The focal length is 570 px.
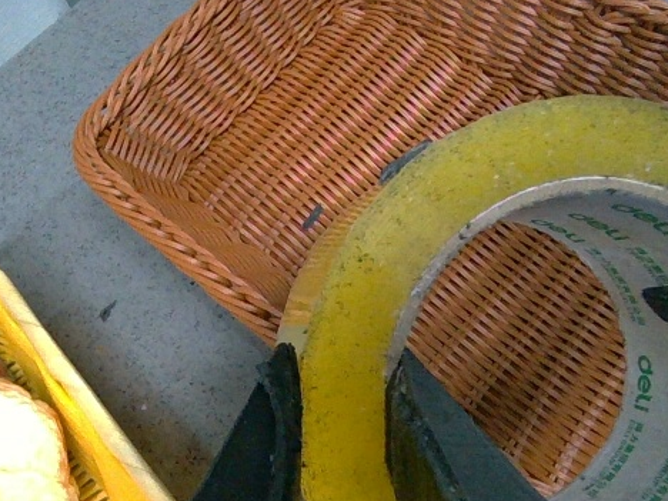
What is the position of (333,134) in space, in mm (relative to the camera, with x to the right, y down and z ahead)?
(-1, -66, 329)

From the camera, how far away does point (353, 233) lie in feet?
0.317

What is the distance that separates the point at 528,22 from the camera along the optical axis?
311 millimetres

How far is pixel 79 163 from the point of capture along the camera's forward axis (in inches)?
10.59

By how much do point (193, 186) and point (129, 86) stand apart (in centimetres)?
6.5

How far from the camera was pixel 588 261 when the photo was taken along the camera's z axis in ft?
0.497

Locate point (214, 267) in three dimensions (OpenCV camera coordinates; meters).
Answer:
(-0.051, 0.007, 0.242)

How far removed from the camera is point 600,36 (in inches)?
11.57

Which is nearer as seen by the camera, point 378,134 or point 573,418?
point 573,418

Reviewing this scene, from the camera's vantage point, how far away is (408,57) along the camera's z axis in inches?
13.52

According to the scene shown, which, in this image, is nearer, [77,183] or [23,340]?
[23,340]

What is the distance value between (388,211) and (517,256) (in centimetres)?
21.1

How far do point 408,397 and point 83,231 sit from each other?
293mm

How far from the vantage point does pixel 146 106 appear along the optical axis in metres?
0.298

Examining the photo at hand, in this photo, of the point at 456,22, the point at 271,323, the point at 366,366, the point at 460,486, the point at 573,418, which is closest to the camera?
the point at 460,486

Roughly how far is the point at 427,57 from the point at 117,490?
0.284 metres

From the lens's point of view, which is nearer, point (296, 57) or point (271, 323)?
point (271, 323)

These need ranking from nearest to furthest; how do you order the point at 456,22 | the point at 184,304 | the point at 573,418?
the point at 573,418, the point at 184,304, the point at 456,22

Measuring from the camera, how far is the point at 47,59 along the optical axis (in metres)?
0.390

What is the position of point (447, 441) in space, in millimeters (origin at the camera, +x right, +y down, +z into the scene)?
(15, 25, 76)

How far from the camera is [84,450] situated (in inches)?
9.66

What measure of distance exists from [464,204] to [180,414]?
0.226 m

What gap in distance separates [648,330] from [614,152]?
0.198ft
